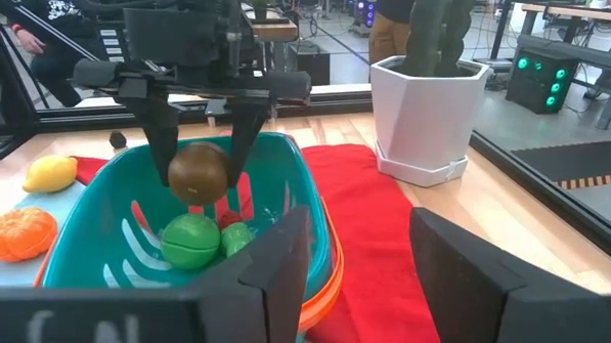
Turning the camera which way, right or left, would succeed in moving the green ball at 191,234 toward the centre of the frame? Left.
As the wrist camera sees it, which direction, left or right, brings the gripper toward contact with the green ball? Left.
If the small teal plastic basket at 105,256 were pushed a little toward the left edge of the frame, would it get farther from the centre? Yes.
